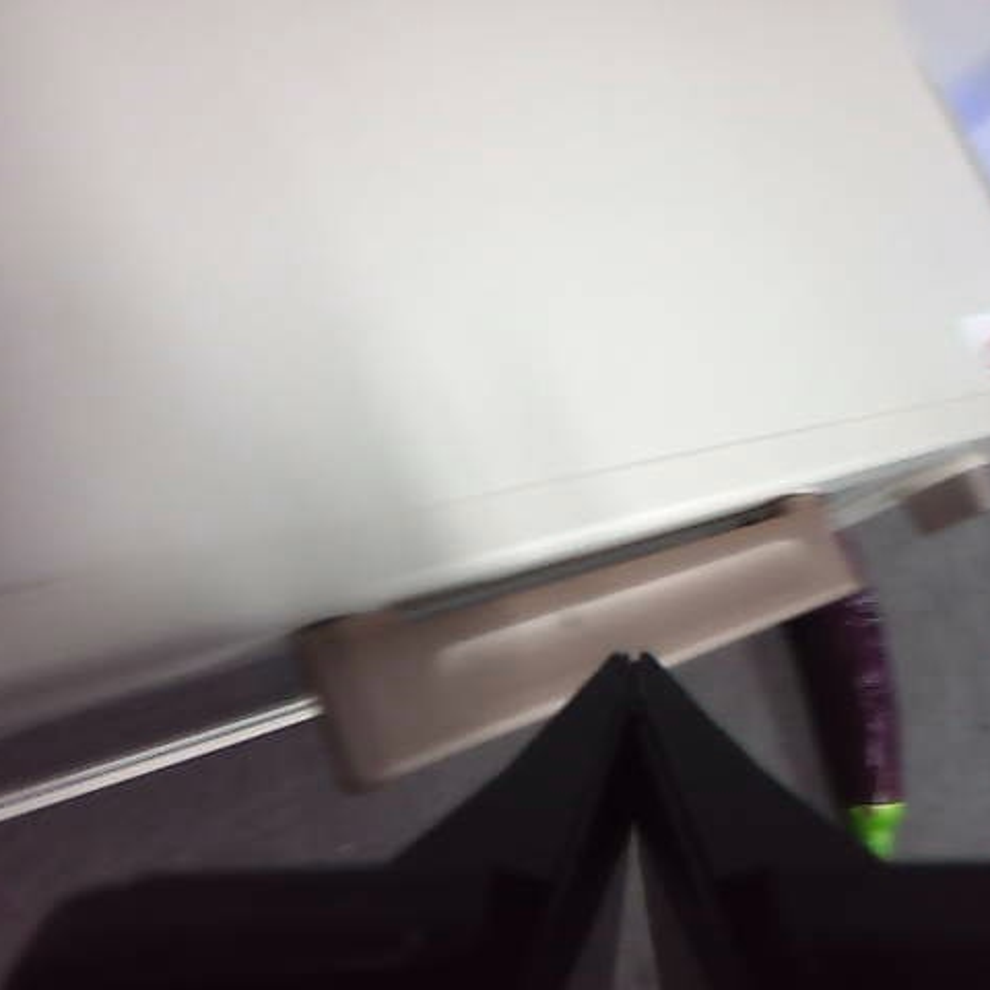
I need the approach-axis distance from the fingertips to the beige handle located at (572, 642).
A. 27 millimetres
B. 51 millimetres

B.

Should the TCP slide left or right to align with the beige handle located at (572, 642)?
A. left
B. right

A.

